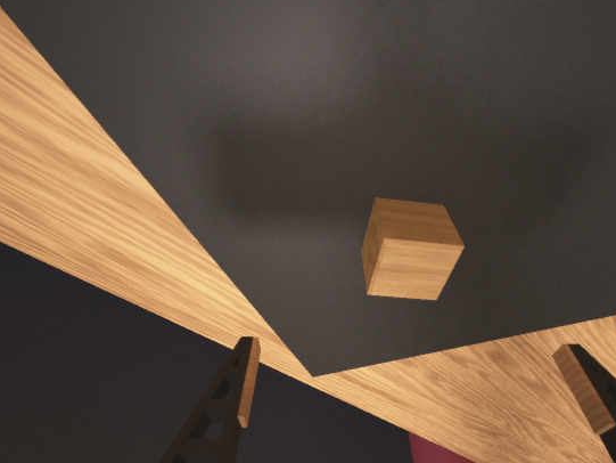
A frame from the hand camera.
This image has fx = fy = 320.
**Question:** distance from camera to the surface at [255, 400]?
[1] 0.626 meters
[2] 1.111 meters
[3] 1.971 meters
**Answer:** 1

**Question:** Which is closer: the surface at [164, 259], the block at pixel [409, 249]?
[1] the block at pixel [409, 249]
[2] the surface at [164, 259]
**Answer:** 1

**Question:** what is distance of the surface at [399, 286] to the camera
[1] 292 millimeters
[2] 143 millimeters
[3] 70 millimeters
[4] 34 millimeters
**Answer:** 2

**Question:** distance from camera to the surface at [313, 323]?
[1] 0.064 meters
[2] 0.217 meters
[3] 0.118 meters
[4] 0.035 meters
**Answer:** 2

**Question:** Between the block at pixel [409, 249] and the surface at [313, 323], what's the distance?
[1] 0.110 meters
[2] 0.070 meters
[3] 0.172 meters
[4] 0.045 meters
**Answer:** 1

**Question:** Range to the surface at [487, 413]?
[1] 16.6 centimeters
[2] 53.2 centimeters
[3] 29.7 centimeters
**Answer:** 3

